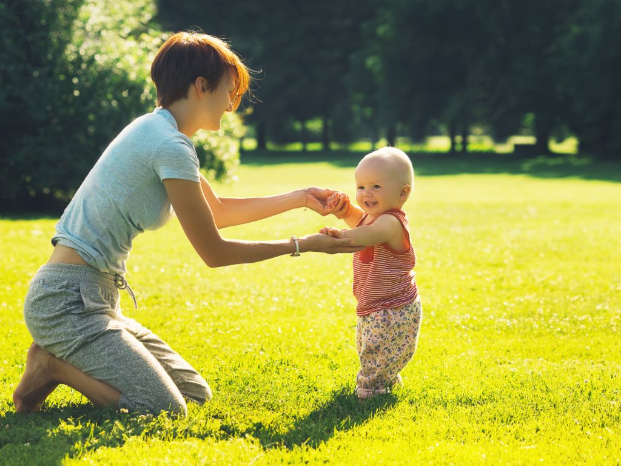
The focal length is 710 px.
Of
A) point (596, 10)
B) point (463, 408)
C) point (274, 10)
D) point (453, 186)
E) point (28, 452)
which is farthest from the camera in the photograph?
point (274, 10)

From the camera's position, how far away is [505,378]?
549 centimetres

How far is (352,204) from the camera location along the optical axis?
17.3ft

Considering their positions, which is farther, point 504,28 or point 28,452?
point 504,28

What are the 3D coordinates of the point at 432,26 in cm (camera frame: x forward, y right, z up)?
(4923, 840, 1426)

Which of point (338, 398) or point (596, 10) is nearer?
point (338, 398)

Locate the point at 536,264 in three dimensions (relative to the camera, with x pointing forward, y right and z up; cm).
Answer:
(1075, 341, -48)

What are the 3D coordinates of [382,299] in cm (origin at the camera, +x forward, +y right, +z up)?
(496, 50, -46)

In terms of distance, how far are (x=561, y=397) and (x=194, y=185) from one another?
2958mm

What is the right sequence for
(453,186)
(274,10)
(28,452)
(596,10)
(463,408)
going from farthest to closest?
(274,10) → (596,10) → (453,186) → (463,408) → (28,452)

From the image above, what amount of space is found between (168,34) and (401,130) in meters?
37.9

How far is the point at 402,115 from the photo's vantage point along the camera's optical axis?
51.4 m

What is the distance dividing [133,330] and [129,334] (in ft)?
0.70

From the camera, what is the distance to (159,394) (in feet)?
14.6

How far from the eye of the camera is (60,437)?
4.13 meters

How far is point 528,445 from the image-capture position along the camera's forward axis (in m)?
4.21

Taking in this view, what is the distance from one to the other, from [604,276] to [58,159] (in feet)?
41.6

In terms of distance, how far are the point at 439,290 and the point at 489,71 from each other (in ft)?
140

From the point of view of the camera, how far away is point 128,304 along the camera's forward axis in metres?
8.36

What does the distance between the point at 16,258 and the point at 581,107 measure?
39.3m

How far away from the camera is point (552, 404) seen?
4917mm

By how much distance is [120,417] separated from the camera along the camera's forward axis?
4.40 metres

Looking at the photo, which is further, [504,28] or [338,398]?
[504,28]
